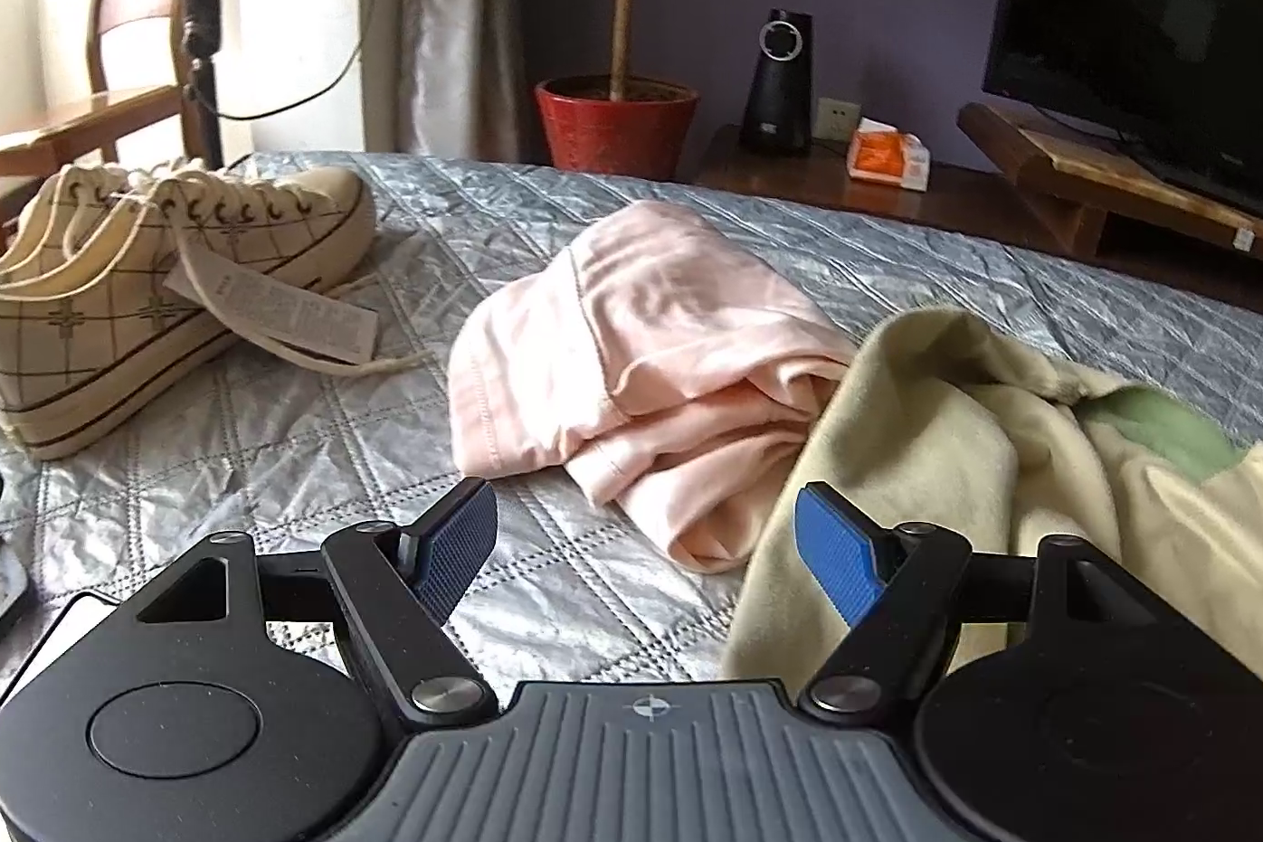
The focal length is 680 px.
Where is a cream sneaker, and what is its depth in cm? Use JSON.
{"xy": [76, 346], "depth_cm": 20.1}
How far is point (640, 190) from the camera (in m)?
0.485
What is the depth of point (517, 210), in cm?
43.5
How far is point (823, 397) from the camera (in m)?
0.232
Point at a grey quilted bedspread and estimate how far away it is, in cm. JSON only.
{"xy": [257, 444], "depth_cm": 22.7}
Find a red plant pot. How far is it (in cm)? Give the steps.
Location: (640, 134)
Edges: (542, 117), (686, 133)
Size in the image = √((686 - 542)² + (133 - 117)²) = 145 px
Real size ≈ 20.5 cm
Distance = focal length × real size / size in the image = 680 × 20.5 / 145 = 96.1 cm
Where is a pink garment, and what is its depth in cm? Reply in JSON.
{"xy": [659, 363], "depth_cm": 22.5}
